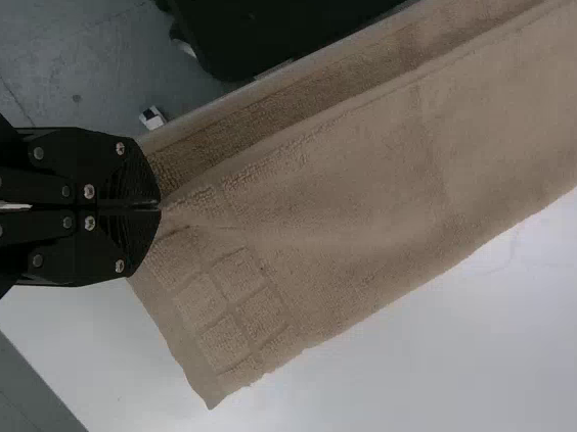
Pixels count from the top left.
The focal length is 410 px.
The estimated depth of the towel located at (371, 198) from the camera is 0.264 metres.
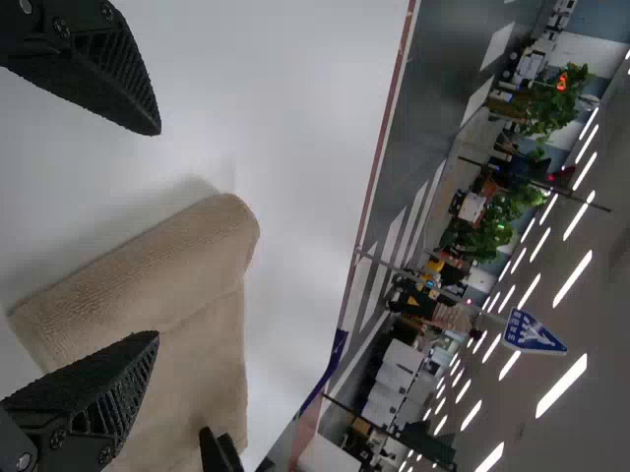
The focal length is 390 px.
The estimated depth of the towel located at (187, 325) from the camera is 0.358 metres.
